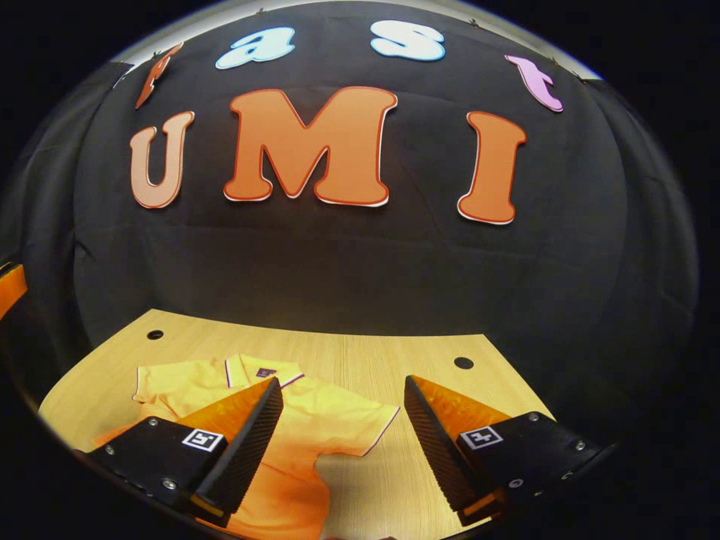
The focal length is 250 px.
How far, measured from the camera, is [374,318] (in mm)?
610

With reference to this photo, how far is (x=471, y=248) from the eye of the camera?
524mm

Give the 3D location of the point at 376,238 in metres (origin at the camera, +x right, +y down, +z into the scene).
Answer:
(0.037, -0.077, 0.511)

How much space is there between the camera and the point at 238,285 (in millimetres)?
556

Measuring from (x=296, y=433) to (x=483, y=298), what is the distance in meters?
0.56

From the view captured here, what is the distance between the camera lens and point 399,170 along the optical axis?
1.463 feet

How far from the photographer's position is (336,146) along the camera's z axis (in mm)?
418

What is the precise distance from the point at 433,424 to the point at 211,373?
1.579 feet

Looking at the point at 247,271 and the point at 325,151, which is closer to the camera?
the point at 325,151

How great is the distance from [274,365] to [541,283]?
29.41 inches

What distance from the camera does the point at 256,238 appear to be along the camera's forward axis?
502 millimetres

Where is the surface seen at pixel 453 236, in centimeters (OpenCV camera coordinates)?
(21.1, -8.5, 51.0)

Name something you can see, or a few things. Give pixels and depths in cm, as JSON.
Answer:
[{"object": "yellow-orange short-sleeved shirt", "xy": [315, 420], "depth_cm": 31.8}, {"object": "wooden table", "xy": [397, 352], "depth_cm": 55.7}]

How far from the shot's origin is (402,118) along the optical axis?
0.40 metres

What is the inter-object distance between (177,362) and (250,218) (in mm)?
415

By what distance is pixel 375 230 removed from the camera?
0.50m

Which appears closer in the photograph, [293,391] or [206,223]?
[293,391]

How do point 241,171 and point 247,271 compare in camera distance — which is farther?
point 247,271
